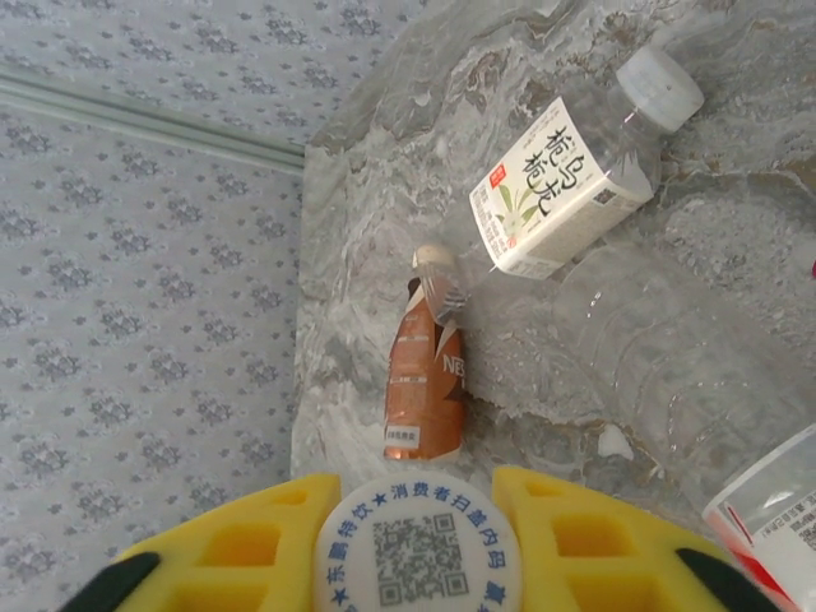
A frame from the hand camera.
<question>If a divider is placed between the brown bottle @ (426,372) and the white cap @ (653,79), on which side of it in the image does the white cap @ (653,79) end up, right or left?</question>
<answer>right</answer>
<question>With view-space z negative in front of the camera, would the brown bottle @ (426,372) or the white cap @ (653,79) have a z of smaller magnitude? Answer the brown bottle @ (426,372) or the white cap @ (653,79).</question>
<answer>the white cap</answer>
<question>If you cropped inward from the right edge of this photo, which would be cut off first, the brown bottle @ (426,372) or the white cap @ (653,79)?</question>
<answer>the white cap</answer>
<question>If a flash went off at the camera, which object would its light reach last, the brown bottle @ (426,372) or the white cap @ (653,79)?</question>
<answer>the brown bottle</answer>
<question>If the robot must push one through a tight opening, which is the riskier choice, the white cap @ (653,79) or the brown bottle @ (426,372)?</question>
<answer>the brown bottle</answer>
